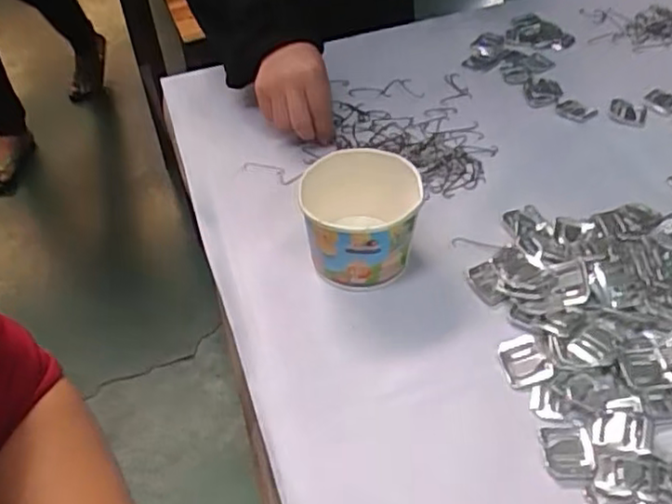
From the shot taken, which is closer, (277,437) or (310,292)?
(277,437)

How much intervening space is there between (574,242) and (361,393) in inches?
8.38

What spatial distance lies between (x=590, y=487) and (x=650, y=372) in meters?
0.091

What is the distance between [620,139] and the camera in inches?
25.83

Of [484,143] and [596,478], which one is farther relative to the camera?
[484,143]

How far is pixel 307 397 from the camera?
0.465 metres

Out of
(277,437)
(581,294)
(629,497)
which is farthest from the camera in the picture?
(581,294)

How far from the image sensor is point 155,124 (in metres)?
2.036

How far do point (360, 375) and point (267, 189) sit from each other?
0.219 meters

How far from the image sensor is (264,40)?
658 mm

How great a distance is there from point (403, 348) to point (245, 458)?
0.867 meters

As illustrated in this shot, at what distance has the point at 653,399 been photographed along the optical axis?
1.440 feet

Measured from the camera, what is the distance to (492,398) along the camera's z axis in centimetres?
45.4

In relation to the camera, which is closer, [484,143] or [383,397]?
[383,397]

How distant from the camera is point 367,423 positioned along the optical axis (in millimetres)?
448

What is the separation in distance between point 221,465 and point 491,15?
0.912 m

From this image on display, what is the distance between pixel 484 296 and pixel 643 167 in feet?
0.719

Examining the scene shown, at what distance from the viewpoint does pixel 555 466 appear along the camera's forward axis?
0.416m

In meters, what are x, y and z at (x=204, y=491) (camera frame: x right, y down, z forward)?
(-0.247, 0.447, 1.232)

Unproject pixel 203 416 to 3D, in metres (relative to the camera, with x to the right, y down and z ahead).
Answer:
(-0.280, 0.345, 1.389)

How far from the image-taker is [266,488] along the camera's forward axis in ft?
1.471

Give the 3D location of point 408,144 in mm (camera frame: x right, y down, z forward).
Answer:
(71, -106, 662)

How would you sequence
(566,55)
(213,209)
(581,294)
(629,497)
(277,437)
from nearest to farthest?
(629,497), (277,437), (581,294), (213,209), (566,55)
